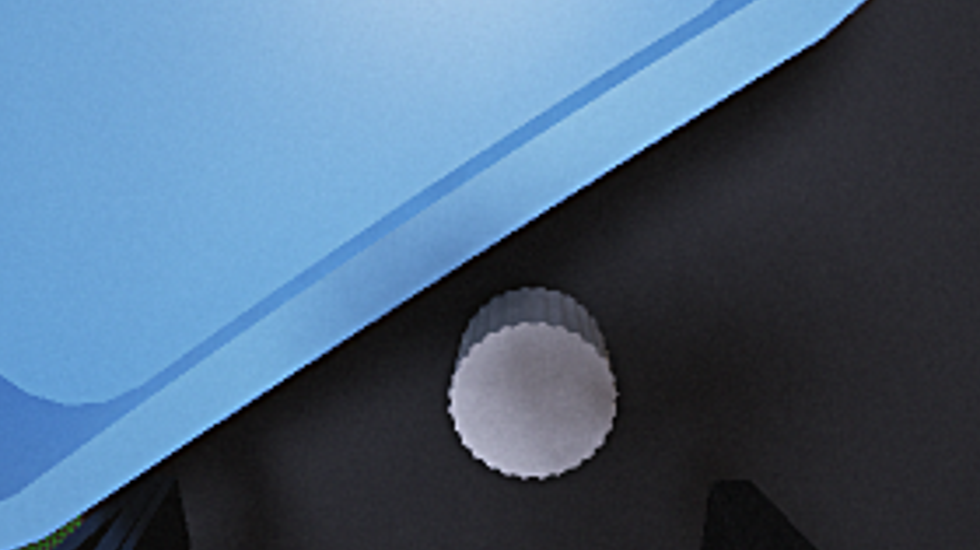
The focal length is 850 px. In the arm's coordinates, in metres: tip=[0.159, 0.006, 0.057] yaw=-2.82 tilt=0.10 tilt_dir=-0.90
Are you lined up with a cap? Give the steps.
Cap: at (533, 383)
Spot straight below the gripper: (459, 423)
Offset right in the image ≈ 0.013 m
Offset up in the image ≈ 0.016 m
Image right, in the arm's axes = (cos(yaw), sin(yaw)) = (cos(-2.82), sin(-2.82)) = (-0.949, -0.316)
Image up, in the arm's axes = (-sin(yaw), cos(yaw)) = (0.316, -0.949)
Move = offset right * image right + offset up * image up = 0.013 * (-0.949, -0.316) + 0.016 * (0.316, -0.949) = (-0.007, -0.019) m
New position = tip + move = (0.159, 0.006) + (-0.007, -0.019) = (0.152, -0.013) m
Distance to move = sqrt((-0.007)^2 + (-0.019)^2) = 0.02025 m
Lined up (within 0.02 m)? 0.02025 >= 0.02, so no
